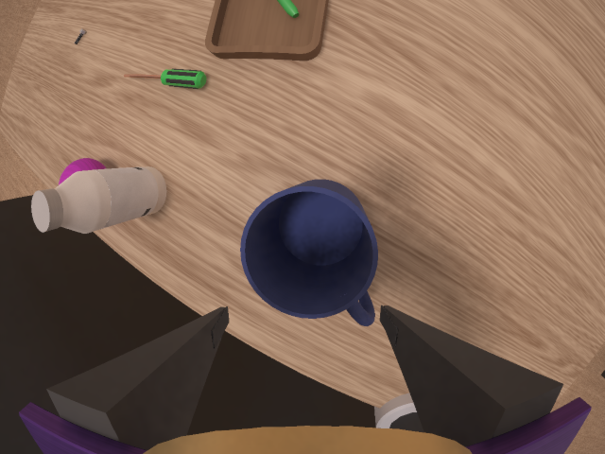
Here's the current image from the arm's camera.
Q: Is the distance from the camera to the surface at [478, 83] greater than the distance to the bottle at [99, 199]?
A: yes
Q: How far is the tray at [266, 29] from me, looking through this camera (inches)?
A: approximately 8.6 inches
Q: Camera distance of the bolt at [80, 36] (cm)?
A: approximately 23.9 centimetres
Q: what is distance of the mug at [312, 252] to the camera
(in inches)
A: approximately 10.1 inches
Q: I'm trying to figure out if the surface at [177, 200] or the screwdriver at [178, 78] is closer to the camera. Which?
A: the screwdriver at [178, 78]
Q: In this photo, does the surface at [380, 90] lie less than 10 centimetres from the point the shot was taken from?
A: no
